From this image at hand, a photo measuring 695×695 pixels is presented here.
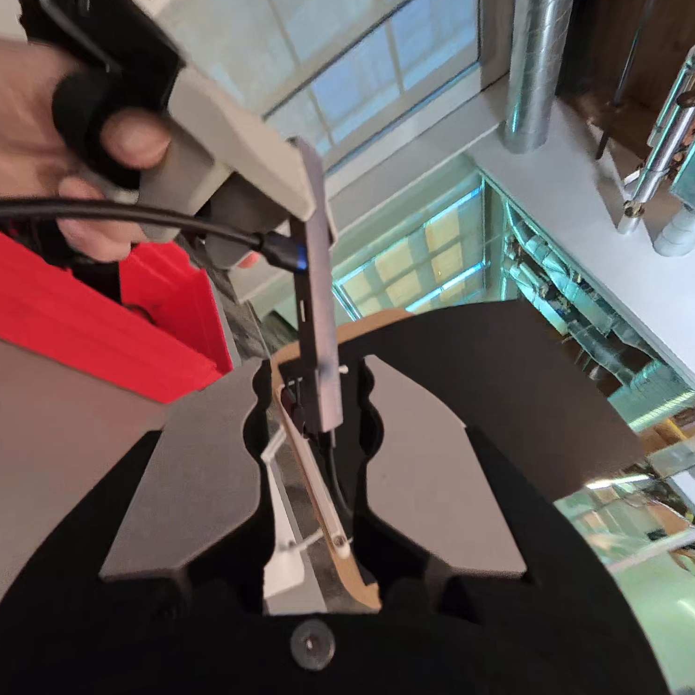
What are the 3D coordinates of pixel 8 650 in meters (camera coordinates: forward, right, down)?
(0.045, -0.048, 0.043)

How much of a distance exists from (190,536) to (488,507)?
2.25 inches

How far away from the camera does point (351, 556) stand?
383 mm

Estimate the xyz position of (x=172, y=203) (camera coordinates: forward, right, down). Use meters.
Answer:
(0.137, -0.064, -0.051)

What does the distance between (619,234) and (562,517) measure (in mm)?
3395

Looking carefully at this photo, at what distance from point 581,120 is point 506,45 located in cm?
84.3

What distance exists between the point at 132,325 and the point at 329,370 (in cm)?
28.6

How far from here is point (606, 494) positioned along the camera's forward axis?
188.40 inches

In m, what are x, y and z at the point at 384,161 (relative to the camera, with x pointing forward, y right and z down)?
(3.632, 0.305, -1.649)

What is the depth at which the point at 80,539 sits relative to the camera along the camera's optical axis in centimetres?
6.1

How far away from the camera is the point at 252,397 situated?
103mm

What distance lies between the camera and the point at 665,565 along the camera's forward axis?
4.56 meters

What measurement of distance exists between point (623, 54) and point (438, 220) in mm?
1971

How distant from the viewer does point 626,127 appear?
3.15 m

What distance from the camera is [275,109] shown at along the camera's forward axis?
2943mm

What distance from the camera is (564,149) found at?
10.643ft

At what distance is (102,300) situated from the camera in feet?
1.02
